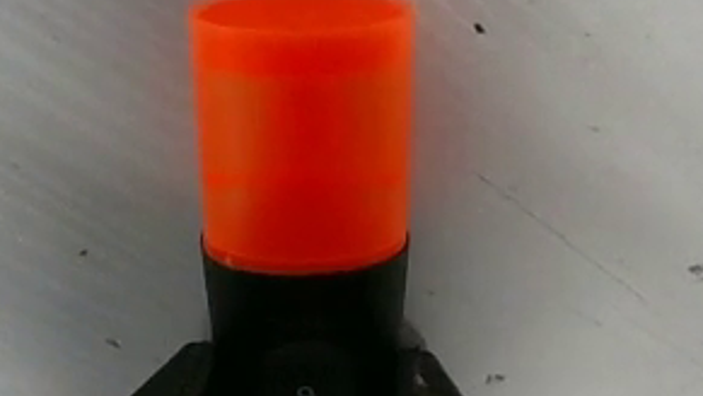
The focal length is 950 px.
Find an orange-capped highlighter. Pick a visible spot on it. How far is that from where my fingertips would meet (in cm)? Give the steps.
Where the fingertips would meet: at (309, 367), depth ≈ 14.9 cm
Orange-capped highlighter: at (300, 68), depth ≈ 10.6 cm
Forward = object depth - fingertip depth = 10.6 - 14.9 = -4.3 cm
Right of the fingertips ≈ 0.1 cm
Down from the fingertips ≈ -3.8 cm
Total distance = √(forward² + right² + down²) = √((-4.3)² + 0.1² + (-3.8)²) = 5.7 cm
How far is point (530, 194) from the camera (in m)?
0.131
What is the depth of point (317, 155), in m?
0.112
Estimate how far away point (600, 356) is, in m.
0.146
